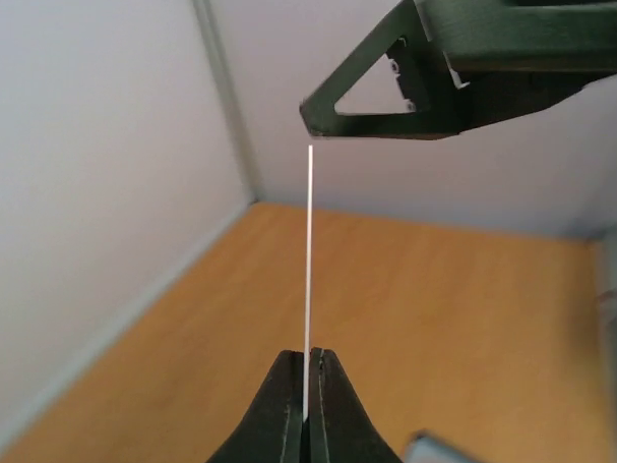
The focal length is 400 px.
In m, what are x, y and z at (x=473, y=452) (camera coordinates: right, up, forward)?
(0.181, -0.242, 0.436)

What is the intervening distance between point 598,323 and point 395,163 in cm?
41.4

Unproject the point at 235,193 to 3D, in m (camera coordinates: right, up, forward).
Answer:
(-0.178, 0.092, 0.967)

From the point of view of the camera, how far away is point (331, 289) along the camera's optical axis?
682mm

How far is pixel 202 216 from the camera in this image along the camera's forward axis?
2.872 feet

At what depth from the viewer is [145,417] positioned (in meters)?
0.539

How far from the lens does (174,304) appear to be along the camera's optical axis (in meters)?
0.719

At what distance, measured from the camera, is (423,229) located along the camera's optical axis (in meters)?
0.777

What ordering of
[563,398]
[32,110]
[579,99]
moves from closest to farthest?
[563,398] < [32,110] < [579,99]

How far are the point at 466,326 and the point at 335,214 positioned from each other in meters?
0.385

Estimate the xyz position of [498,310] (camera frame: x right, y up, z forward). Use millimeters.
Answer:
(280, -117, 587)

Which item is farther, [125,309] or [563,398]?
[125,309]

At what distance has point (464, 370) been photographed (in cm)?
51.8

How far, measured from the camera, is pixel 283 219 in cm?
89.1

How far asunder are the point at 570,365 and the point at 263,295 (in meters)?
0.458

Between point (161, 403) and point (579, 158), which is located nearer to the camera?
point (161, 403)

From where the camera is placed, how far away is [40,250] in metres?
0.577

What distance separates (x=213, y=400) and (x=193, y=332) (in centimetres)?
14.3

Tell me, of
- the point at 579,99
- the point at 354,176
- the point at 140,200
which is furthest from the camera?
the point at 354,176

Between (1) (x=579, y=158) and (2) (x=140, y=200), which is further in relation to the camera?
(2) (x=140, y=200)

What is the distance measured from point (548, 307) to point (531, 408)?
0.565 ft

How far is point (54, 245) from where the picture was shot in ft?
1.949

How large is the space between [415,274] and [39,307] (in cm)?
59.5
